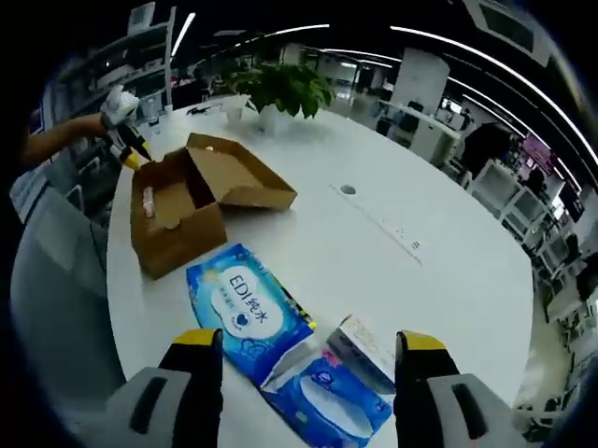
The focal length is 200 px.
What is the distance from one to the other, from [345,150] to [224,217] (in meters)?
0.49

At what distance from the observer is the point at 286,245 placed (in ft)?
1.14

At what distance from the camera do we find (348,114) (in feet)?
12.92

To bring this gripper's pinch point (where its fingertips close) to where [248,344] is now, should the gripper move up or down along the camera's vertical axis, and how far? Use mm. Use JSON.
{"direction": "down", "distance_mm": 69}

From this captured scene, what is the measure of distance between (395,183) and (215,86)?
6.23m

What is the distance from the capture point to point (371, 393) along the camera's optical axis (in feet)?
0.53

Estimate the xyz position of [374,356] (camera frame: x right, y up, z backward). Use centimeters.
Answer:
(7.2, -12.7, -18.1)

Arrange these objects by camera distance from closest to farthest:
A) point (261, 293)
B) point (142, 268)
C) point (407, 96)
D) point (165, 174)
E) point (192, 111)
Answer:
1. point (261, 293)
2. point (142, 268)
3. point (165, 174)
4. point (192, 111)
5. point (407, 96)

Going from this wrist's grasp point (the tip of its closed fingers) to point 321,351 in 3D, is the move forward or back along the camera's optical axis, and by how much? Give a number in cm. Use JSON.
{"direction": "forward", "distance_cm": 7.2}

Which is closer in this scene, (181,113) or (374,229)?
(374,229)

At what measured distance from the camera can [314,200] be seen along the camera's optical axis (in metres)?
0.44

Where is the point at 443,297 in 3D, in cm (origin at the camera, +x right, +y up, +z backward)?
(26.1, -11.1, -30.6)

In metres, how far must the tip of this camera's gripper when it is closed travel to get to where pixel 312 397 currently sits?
0.10

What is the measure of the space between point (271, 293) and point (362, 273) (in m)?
0.16

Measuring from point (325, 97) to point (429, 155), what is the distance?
2.56 metres

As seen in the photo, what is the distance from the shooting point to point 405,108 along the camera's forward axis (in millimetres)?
2545

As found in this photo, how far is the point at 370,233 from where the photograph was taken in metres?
0.39

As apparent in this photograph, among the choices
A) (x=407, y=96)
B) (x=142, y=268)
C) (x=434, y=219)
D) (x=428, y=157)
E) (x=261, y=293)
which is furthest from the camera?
(x=407, y=96)

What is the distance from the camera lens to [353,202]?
45.2cm

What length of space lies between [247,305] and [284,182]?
0.26 metres

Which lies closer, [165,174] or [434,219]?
[165,174]

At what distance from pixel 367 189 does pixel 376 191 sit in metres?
0.03

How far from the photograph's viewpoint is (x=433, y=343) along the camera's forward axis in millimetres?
80

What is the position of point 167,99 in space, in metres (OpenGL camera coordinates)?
(-1.426, 1.432, -1.231)

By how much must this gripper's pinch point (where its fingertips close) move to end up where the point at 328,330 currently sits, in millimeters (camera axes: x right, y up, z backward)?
(17, -72, -128)

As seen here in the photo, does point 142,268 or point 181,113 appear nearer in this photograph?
point 142,268

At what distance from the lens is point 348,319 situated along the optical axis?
0.21 meters
